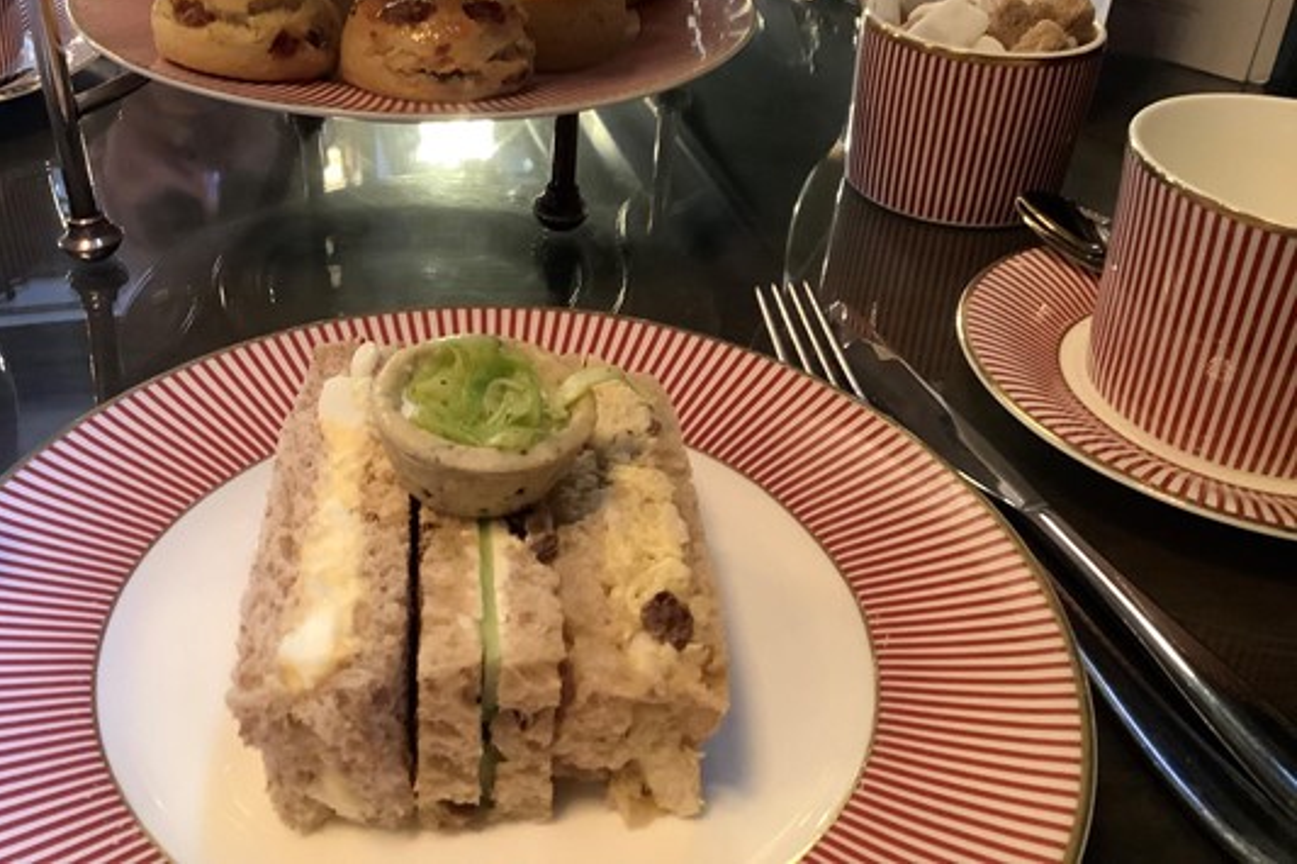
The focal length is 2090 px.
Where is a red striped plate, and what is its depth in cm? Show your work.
Position in the image: (626, 76)
Edges: (81, 32), (738, 52)
Span in pixels = sqrt((738 - 81)^2 + (52 - 32)^2) = 657 px
Real span ≈ 20.0 cm
Depth = focal length * real span / span in pixels = 2090 * 20.0 / 657 = 63.6 cm
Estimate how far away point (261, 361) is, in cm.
53.3
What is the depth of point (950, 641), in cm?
46.1
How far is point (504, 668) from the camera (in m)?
0.427
